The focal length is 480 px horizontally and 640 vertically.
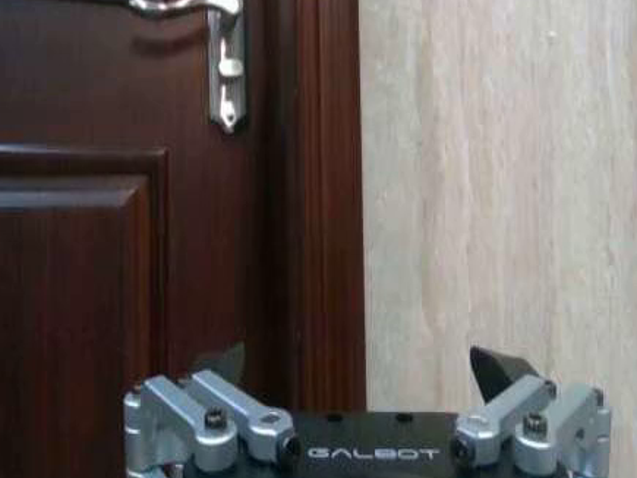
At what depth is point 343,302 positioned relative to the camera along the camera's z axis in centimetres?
47.4

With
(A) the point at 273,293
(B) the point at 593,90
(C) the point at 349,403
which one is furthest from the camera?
(B) the point at 593,90

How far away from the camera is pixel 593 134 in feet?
1.925

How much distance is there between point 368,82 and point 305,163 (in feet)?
0.322

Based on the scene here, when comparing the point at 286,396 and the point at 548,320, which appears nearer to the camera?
the point at 286,396

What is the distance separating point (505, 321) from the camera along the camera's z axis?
21.53 inches

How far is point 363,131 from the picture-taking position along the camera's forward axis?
0.500m

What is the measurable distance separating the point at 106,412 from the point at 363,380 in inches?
10.84

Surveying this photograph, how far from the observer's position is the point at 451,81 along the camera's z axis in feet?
1.734

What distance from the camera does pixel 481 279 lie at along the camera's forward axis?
21.18 inches

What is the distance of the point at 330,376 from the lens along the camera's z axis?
471 mm

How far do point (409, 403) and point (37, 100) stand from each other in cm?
45.6

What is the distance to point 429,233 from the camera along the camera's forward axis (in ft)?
1.706

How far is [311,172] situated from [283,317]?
11.7cm

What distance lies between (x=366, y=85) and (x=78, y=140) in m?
0.309

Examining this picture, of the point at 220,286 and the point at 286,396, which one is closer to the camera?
the point at 286,396

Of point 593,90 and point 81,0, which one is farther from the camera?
point 593,90

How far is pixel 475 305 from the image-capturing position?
536 millimetres

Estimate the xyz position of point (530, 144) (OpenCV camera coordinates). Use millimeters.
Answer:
(254, -85, 558)

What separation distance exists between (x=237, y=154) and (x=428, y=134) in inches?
8.57

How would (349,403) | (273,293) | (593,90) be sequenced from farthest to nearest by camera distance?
(593,90), (273,293), (349,403)

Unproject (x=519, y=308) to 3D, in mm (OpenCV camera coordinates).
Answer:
(233, 60, 553)

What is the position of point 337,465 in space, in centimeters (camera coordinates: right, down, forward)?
(0.5, 4.5, 12.9)
